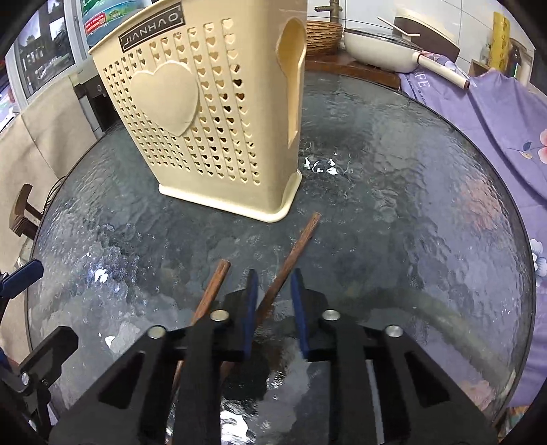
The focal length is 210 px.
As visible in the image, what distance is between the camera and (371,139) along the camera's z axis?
8.80 inches

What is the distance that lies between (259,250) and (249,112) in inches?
3.57

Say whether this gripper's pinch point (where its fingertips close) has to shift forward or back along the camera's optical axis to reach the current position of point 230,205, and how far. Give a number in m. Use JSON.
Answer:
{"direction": "forward", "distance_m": 0.033}

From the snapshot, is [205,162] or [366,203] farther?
[366,203]

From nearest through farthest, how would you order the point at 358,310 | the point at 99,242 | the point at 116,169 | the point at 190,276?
1. the point at 358,310
2. the point at 190,276
3. the point at 99,242
4. the point at 116,169

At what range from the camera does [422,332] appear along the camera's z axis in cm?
9.9

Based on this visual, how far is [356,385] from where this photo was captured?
4.3 cm

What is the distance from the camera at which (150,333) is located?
2.45 inches

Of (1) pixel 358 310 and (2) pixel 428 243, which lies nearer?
(1) pixel 358 310

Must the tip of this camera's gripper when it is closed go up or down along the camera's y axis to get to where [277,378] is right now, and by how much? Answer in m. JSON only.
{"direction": "down", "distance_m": 0.052}

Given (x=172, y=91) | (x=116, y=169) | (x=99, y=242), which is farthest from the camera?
(x=116, y=169)

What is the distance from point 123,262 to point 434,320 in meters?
0.244

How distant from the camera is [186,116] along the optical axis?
10.0cm

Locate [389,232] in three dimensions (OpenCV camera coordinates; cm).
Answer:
(9.0, 0.9, 14.7)

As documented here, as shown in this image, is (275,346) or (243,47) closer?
(243,47)

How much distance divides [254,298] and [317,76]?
49.4 cm

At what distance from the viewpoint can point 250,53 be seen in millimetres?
63

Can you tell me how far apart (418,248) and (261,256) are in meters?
0.123

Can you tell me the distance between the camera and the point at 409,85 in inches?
17.50

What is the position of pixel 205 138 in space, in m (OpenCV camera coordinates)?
(-0.040, -0.049, 0.113)

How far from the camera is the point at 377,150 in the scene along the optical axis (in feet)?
0.692

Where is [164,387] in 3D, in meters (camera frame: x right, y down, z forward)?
(-0.037, 0.056, 0.047)

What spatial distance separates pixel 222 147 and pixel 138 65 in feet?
0.249

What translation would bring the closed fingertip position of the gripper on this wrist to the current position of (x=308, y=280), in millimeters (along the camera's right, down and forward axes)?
(22, 1, 1)

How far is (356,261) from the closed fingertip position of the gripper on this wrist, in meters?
0.057

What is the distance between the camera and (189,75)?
0.077 meters

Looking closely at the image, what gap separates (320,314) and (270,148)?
0.086 metres
